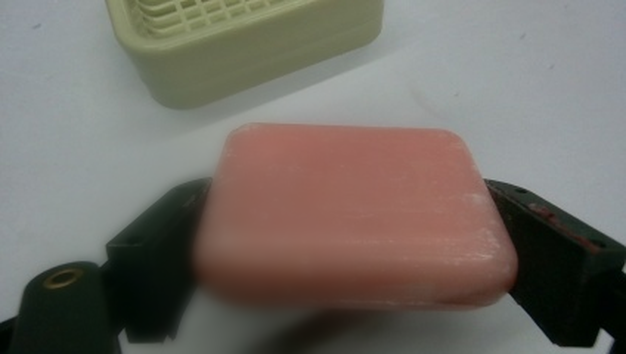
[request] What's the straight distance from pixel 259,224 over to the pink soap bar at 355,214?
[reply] 0.9 inches
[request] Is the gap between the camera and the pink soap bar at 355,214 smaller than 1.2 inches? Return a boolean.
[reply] false
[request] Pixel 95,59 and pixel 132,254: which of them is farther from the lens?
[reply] pixel 95,59
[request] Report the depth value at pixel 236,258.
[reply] 2.7 inches
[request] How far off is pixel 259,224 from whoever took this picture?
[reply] 2.8 inches
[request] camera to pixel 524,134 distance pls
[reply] 5.5 inches
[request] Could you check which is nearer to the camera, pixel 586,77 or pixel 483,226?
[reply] pixel 483,226
